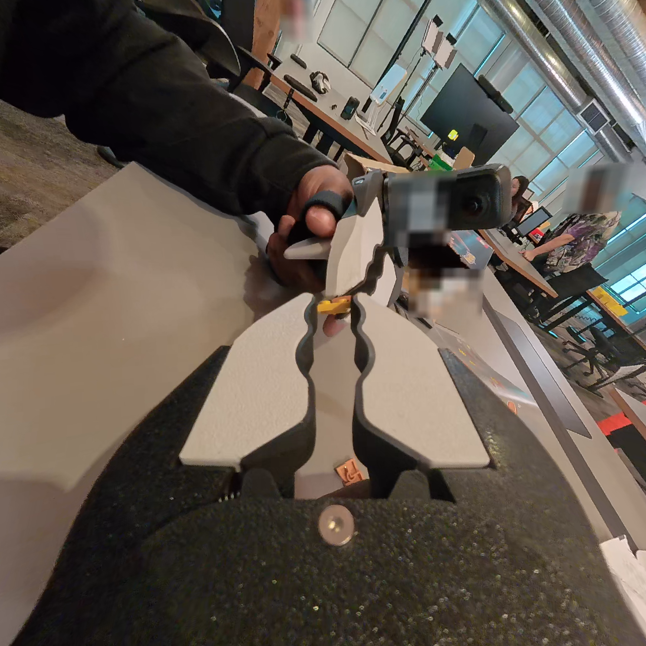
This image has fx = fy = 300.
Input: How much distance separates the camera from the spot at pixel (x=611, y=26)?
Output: 10.8 ft
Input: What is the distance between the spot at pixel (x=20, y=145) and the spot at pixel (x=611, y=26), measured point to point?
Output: 18.8 ft
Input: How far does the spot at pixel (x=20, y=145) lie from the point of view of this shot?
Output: 4.2 ft
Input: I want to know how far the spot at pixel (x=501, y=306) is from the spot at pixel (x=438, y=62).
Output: 16.2 ft
